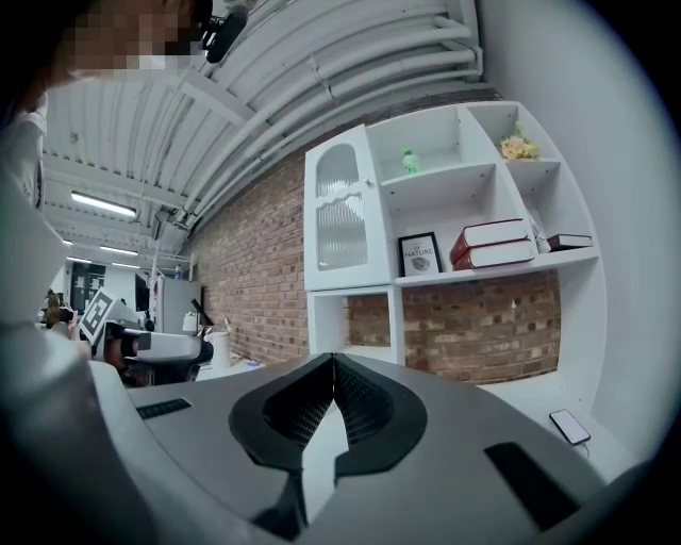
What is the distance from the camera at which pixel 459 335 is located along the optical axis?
548 mm

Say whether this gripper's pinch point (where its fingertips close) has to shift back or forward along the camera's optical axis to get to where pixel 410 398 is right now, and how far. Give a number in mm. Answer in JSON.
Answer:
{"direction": "back", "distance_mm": 53}

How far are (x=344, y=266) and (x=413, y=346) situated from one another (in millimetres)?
485

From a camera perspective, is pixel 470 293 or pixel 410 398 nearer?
pixel 410 398

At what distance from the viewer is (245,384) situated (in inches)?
2.39

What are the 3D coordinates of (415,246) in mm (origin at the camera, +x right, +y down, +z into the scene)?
(317, -105, 612)

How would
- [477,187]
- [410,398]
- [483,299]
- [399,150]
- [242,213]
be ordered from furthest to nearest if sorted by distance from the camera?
1. [242,213]
2. [399,150]
3. [483,299]
4. [477,187]
5. [410,398]

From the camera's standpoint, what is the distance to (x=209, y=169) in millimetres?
1239

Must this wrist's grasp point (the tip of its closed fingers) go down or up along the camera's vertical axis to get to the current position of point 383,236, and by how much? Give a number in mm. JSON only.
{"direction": "up", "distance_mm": 153}

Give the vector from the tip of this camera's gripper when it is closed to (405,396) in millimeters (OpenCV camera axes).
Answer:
(36, 0, -51)

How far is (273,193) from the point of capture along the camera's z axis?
4.205 ft

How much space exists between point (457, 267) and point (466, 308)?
0.718 feet

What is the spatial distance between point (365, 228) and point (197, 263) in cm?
299.9

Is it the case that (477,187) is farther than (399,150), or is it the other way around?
(399,150)

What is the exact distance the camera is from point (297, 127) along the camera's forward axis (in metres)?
1.035

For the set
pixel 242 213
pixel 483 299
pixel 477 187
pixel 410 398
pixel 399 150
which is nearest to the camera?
pixel 410 398

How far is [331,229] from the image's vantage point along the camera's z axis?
0.541m

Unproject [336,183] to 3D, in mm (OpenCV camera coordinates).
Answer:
(-3, -330, 553)

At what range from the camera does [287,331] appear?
1010 millimetres

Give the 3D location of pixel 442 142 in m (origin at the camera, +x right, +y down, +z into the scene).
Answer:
(0.483, -0.602, 0.542)

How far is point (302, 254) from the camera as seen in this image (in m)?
1.016

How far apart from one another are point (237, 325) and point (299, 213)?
3.819 feet

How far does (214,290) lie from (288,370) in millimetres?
2202

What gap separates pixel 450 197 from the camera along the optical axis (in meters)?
0.514

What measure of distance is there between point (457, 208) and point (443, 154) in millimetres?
302

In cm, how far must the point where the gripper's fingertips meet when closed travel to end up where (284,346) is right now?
107.0

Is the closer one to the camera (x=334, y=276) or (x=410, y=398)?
(x=410, y=398)
